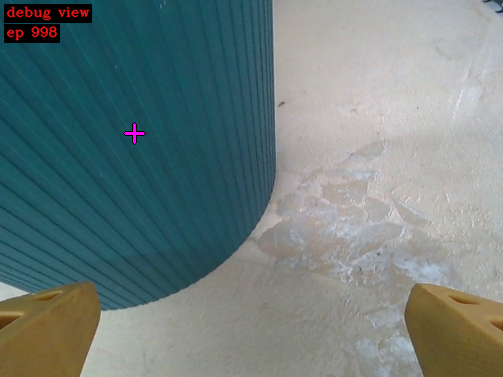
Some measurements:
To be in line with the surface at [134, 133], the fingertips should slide 1.4 inches left.
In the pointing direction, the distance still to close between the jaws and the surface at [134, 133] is 0.8 inches.
